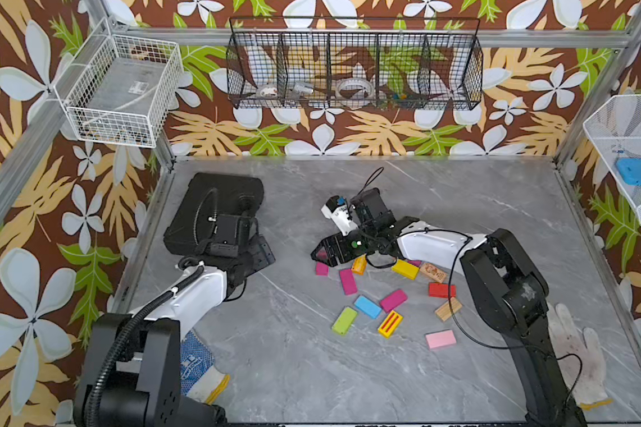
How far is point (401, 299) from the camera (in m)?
0.950
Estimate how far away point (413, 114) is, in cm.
114.9
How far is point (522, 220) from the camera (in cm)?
110.1
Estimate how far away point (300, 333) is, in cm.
90.0
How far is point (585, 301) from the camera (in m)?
0.956
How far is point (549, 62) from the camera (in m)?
1.022
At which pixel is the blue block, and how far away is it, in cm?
(371, 308), 92.2 cm
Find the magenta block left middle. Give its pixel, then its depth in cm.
(347, 278), 98.2 cm
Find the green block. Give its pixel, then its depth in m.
(341, 325), 0.902 m
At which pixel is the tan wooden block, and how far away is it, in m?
(444, 312), 0.921 m
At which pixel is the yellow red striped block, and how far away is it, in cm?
(391, 323), 90.1 cm
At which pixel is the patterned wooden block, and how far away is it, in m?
(427, 270), 0.977 m
